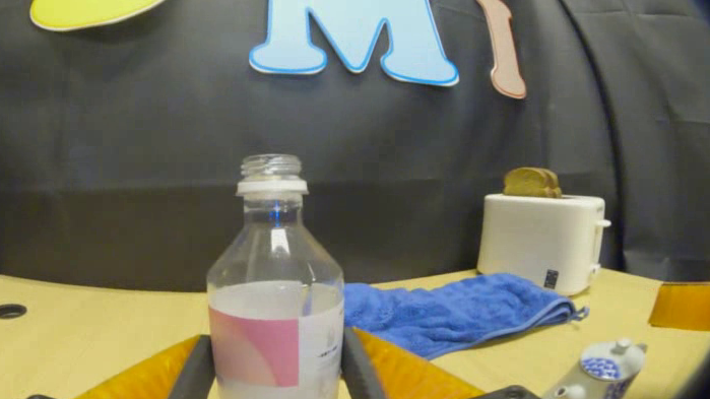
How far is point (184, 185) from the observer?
0.413m

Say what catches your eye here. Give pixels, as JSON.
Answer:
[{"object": "teapot", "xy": [598, 382]}]

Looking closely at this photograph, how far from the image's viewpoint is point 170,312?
354mm

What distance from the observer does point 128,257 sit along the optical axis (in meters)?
0.388

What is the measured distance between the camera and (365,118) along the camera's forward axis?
0.510 m

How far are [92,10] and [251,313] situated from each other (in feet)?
1.967

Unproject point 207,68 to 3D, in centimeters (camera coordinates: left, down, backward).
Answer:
(20.8, -22.6, -41.2)

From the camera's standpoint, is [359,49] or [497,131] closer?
[359,49]

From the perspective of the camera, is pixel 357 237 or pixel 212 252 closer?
pixel 212 252

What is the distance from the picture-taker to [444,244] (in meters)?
0.587

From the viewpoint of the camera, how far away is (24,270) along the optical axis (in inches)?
12.33

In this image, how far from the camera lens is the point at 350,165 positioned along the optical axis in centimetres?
50.5

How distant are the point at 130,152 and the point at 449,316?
0.490 m

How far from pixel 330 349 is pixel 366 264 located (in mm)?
415

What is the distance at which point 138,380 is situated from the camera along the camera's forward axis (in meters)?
0.078

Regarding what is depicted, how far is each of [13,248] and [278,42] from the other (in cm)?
60.0

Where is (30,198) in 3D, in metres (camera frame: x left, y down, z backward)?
(0.489, 0.001, -0.313)

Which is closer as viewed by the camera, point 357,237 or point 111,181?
point 111,181
